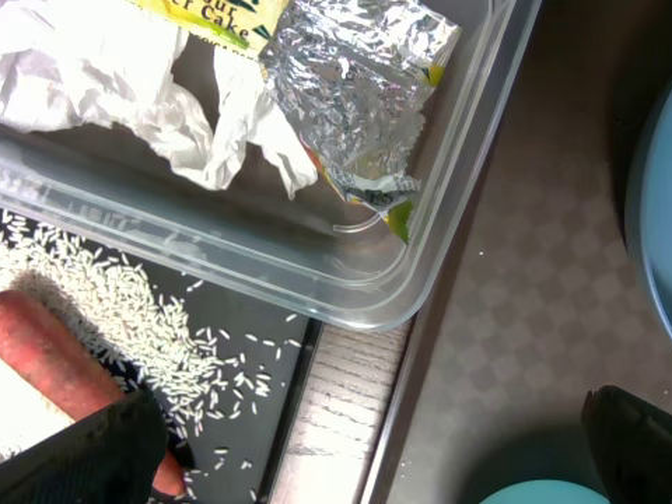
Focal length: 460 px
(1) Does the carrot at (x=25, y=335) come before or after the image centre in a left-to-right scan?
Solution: before
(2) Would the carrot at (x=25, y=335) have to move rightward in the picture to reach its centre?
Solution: yes
